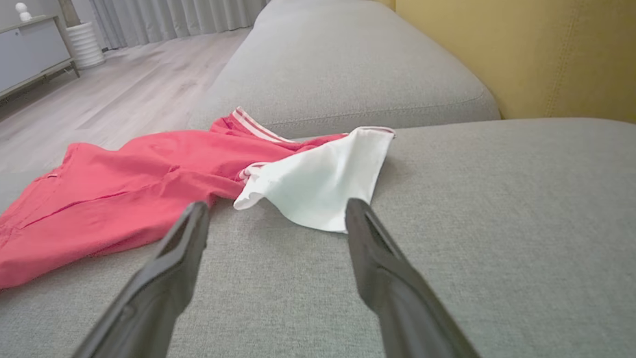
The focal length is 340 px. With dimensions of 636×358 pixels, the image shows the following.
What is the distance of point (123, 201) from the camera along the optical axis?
288 millimetres

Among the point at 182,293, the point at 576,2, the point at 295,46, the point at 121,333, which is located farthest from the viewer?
the point at 295,46

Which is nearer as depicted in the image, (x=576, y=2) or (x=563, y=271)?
(x=563, y=271)

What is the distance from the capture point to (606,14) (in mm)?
452

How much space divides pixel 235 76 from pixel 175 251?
2.314 feet

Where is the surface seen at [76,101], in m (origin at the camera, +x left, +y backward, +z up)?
(1.580, -2.015, 0.515)

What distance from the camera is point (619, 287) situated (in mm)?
212

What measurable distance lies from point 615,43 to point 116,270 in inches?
24.67

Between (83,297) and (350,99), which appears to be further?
(350,99)

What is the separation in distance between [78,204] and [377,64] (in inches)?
21.85

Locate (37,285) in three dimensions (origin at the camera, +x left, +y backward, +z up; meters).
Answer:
(0.218, -0.231, -0.083)

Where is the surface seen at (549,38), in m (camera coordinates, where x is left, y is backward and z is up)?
(-0.321, -0.506, 0.195)

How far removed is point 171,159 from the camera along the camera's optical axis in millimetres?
332

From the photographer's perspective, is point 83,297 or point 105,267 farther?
point 105,267

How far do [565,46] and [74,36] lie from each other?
11.061 feet

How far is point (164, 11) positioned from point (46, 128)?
223.9 cm

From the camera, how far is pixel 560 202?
0.28 m

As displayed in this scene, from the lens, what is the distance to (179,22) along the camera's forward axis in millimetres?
3384

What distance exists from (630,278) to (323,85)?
1.606 ft

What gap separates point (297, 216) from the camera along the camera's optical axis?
268mm

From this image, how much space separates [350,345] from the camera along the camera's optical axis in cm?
18.8

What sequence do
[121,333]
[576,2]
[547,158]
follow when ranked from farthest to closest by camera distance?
[576,2] > [547,158] > [121,333]

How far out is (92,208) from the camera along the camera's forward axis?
0.925 ft
